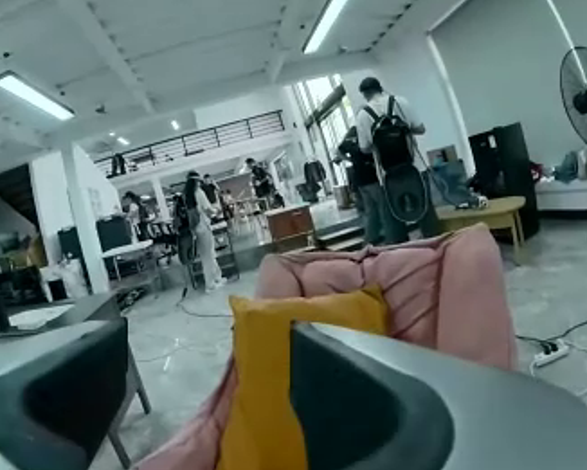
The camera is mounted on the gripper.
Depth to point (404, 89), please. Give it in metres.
~4.05 m
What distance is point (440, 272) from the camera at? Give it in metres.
~0.66 m
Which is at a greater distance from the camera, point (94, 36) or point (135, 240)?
point (135, 240)
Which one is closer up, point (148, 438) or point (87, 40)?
point (148, 438)
